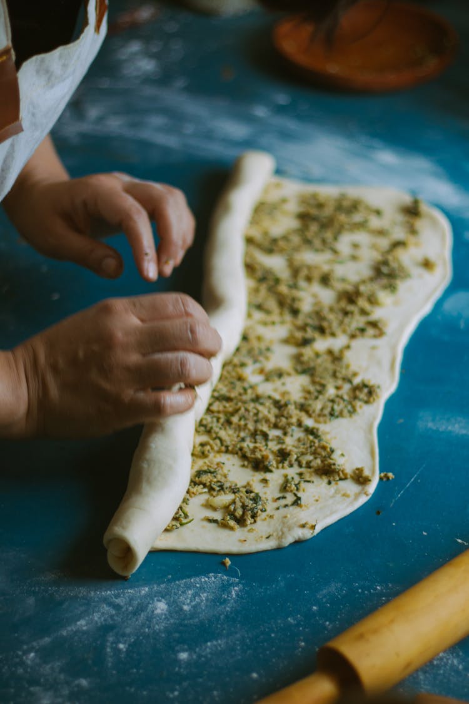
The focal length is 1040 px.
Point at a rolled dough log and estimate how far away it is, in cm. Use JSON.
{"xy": [177, 433], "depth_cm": 66.2}
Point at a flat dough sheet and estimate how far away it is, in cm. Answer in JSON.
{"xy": [296, 361], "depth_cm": 75.5}
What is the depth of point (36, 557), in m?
0.62
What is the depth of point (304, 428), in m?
0.70
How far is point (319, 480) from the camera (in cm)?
66.9
